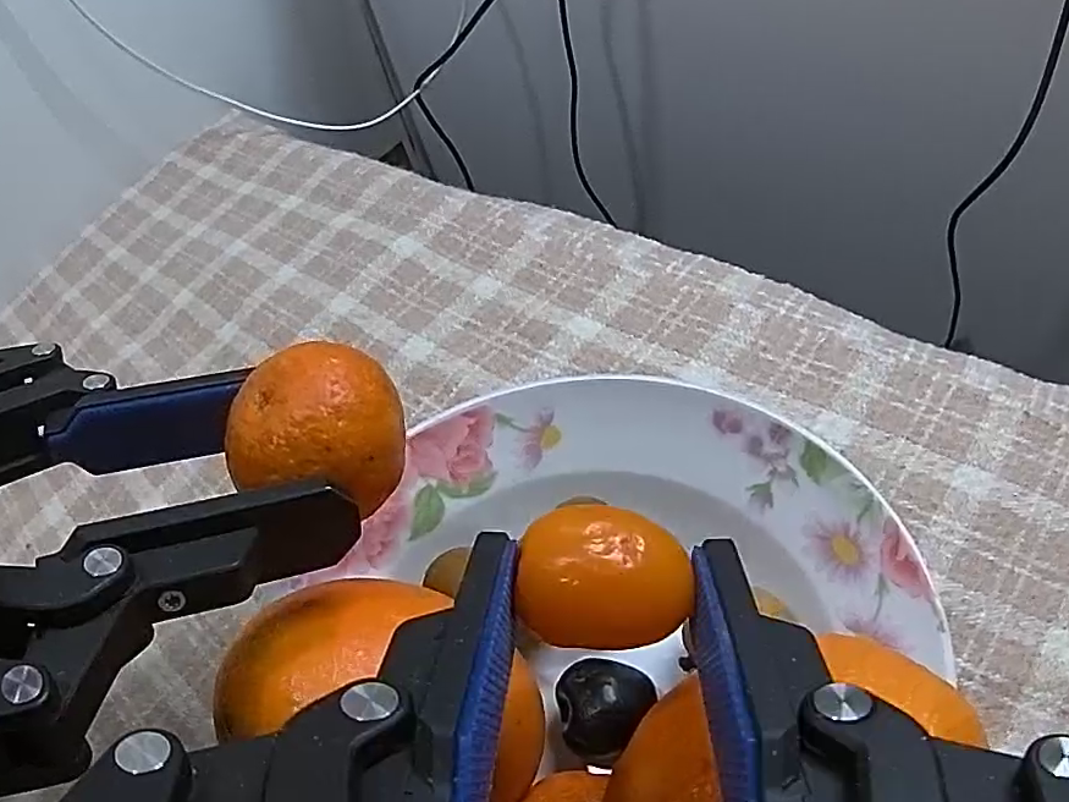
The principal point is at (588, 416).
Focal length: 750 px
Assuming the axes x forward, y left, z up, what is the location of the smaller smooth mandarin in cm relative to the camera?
[10.8, -0.1, -3.3]
